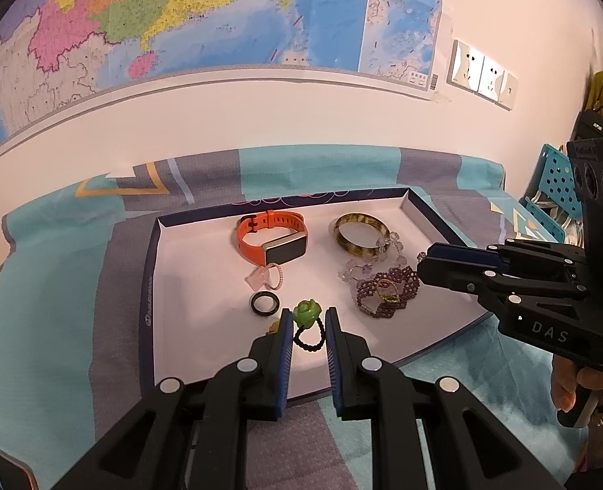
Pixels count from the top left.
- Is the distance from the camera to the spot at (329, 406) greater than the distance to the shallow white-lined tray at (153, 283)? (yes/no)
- No
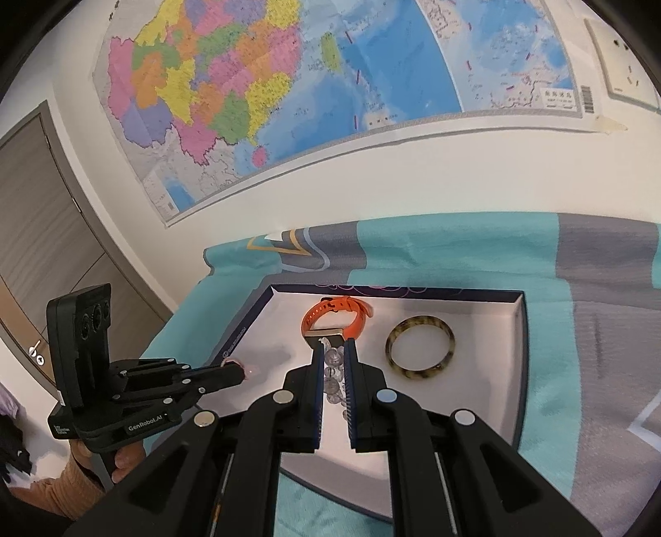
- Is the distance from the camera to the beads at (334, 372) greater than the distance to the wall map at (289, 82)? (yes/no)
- No
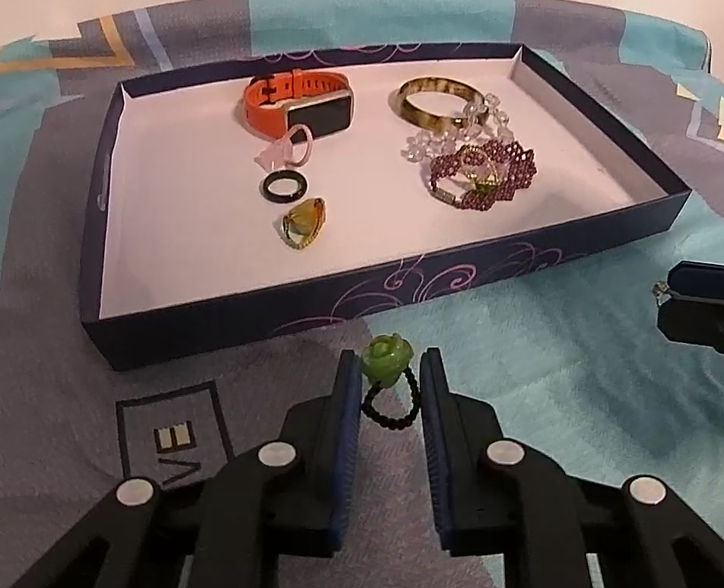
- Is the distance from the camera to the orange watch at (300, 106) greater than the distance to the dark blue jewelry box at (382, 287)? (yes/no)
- Yes
